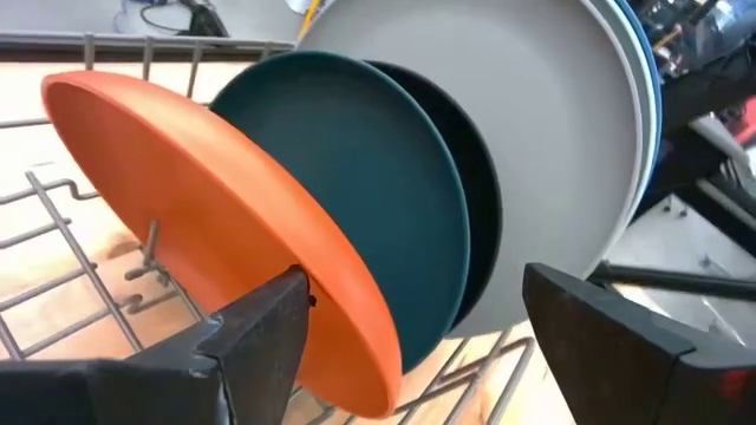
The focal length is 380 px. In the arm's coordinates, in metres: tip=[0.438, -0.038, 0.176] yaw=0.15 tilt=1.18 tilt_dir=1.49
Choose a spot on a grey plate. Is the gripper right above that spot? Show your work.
Grey plate: pixel (545, 92)
Spot straight below the gripper: below the image
Offset right in the image ~ 0.083 m
Offset up in the image ~ 0.144 m
Image right, in the arm's axes = (cos(yaw), sin(yaw)) = (cos(0.15), sin(0.15)) = (0.989, 0.149)
Image up, in the arm's axes = (-sin(yaw), cos(yaw)) = (-0.149, 0.989)
Move = offset right * image right + offset up * image up = 0.083 * (0.989, 0.149) + 0.144 * (-0.149, 0.989) = (0.061, 0.155) m
New position = tip + move = (0.438, -0.038) + (0.061, 0.155) = (0.499, 0.117) m
Distance to move = sqrt(0.061**2 + 0.155**2) = 0.167 m
Lined up (within 0.02 m)? 0.167 >= 0.02, so no
